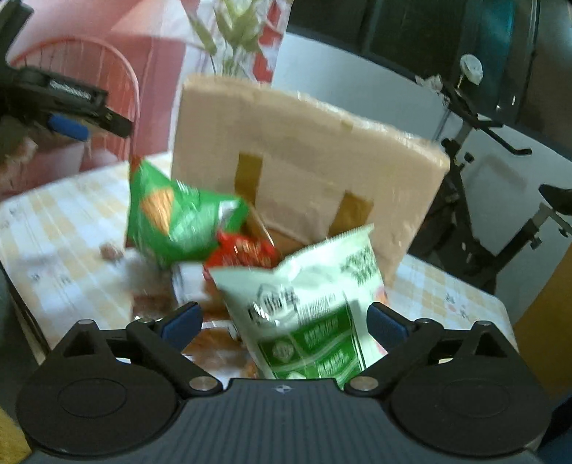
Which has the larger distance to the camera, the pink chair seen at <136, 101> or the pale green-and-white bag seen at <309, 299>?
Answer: The pink chair.
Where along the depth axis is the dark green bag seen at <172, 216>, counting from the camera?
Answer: 0.236 metres.
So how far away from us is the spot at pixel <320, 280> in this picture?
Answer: 0.151 metres.
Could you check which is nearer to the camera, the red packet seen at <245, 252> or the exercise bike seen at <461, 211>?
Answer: The red packet.
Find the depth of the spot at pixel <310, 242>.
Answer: 0.268 metres.
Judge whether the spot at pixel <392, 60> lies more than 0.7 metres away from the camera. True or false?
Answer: True.
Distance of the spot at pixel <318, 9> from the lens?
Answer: 1.104 metres.
